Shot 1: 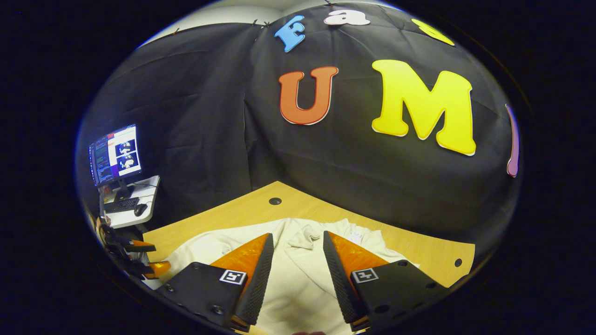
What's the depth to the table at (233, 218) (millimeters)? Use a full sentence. From the look of it, the table at (233, 218) is 504 millimeters from the camera.
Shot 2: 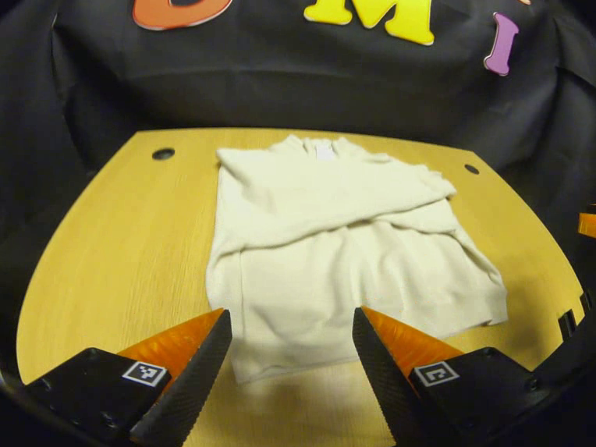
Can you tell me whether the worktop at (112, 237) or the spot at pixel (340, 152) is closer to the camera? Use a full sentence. Of the worktop at (112, 237) and the spot at pixel (340, 152), the lower depth value goes to the worktop at (112, 237).
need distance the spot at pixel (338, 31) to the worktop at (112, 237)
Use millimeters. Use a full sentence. The distance separating the spot at pixel (338, 31) and the worktop at (112, 237) is roughly 632 millimeters.
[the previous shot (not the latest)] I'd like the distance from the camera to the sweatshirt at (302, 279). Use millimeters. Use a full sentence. From where the picture was taken, the sweatshirt at (302, 279) is about 264 millimeters away.
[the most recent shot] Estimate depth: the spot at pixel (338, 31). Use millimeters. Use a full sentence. The spot at pixel (338, 31) has a depth from the camera of 394 millimeters.
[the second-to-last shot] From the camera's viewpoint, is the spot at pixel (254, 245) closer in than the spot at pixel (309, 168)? yes
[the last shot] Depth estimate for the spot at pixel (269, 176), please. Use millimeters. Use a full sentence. The spot at pixel (269, 176) lies at roughly 378 millimeters from the camera.
